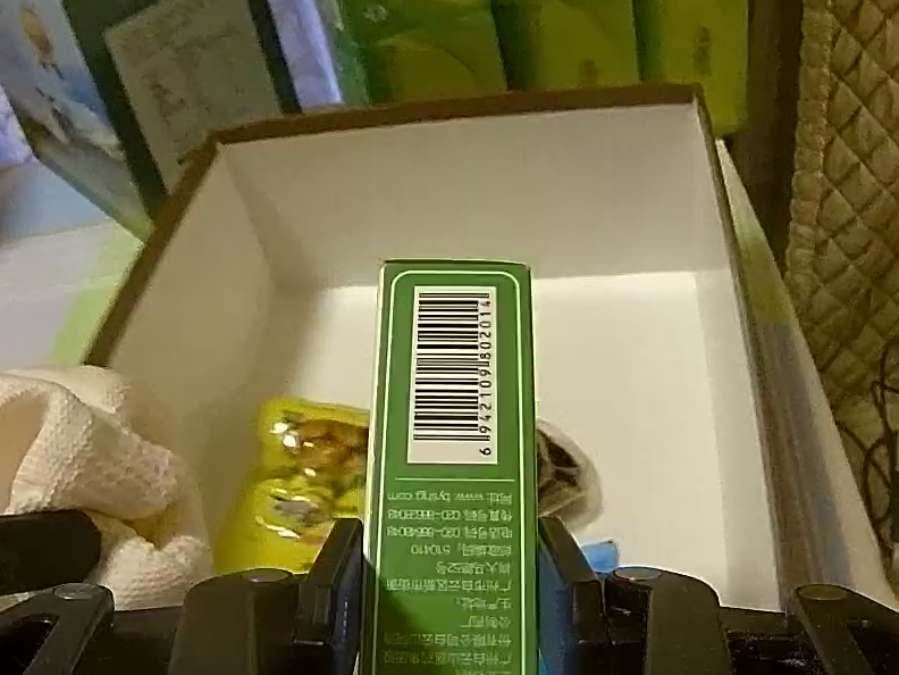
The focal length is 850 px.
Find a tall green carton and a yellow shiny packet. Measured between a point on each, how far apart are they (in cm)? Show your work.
Tall green carton: at (451, 492), depth ≈ 13.4 cm
Yellow shiny packet: at (297, 492), depth ≈ 37.7 cm
Gap in the image plane ≈ 8.2 cm
Depth gap = 37.7 - 13.4 = 24.3 cm
Total distance = sqrt(gap in the image plane^2 + depth gap^2) = sqrt(8.2^2 + 24.3^2) = 25.6 cm
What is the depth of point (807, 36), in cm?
52.0
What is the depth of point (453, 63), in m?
0.448
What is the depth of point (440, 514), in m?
0.132
